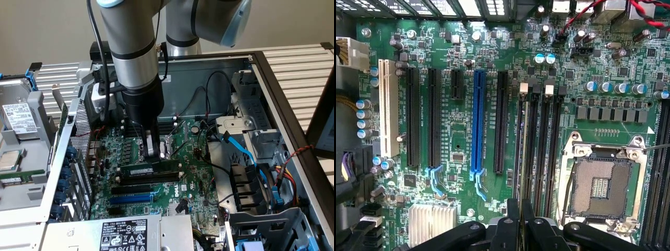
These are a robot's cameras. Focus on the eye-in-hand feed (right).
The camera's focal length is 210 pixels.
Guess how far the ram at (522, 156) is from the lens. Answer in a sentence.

That's 19.2 cm.

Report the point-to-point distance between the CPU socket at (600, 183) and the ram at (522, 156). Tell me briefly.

~7.7 cm

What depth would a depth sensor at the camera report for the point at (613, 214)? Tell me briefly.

19.3 cm or so.

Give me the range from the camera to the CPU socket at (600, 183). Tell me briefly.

19.0 cm.

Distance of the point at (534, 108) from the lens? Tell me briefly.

Depth: 18.4 cm.

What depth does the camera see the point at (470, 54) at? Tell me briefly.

Somewhere near 18.3 cm.

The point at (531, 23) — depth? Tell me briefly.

17.6 cm.

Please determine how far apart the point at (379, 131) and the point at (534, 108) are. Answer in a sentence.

It comes to 14.9 cm.

